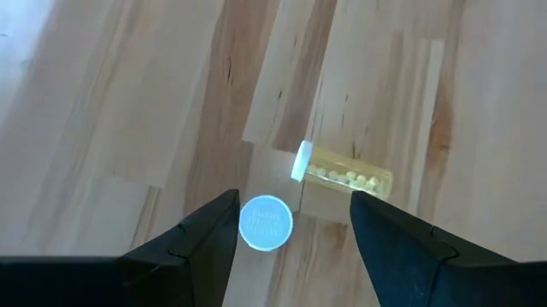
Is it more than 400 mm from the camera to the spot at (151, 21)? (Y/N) N
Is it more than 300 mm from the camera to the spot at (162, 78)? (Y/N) N
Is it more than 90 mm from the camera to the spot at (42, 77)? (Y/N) Y
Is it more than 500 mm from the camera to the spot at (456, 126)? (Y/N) N
